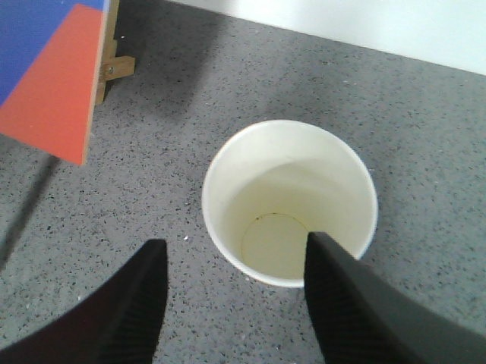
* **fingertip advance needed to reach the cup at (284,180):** 14.3 cm
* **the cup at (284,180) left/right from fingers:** Right: 3.8 cm
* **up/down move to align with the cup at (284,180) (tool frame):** Down: 3.7 cm
